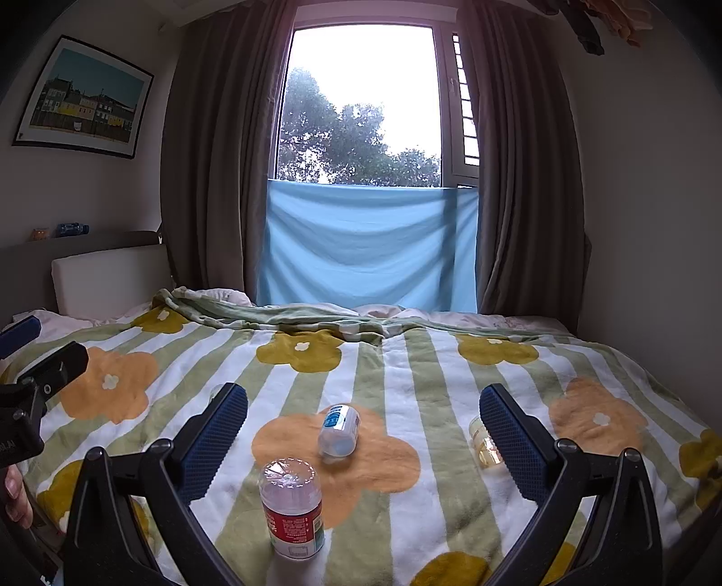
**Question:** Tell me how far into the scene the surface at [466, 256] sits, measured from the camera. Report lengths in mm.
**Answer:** Looks like 1283 mm.

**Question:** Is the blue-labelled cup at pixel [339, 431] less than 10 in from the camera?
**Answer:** No.

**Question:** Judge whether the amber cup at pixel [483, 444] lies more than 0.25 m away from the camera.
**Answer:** Yes.

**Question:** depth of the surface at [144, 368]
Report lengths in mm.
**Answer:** It's about 526 mm away.

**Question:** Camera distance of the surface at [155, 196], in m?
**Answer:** Looks like 1.073 m.

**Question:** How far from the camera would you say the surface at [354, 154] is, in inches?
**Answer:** About 48.5 in.

